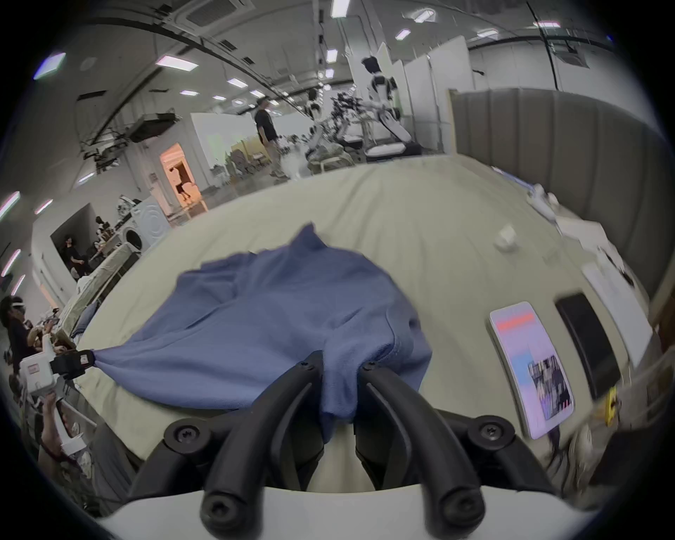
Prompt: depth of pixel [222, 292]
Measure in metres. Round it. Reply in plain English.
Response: Pixel [222, 292] sits 0.30 metres from the camera.

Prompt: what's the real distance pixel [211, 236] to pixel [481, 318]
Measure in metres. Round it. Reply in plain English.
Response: Measured in 3D, the distance from pixel [211, 236] to pixel [481, 318] is 0.77 metres.

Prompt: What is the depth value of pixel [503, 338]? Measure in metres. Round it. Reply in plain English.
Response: Seen from the camera, pixel [503, 338] lies at a depth of 0.16 metres.

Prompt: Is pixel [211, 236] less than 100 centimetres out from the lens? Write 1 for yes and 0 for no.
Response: 1

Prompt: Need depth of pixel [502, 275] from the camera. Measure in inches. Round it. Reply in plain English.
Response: From the viewpoint of this photo, pixel [502, 275] is 9 inches away.

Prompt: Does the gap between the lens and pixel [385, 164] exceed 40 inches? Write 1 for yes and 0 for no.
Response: 0

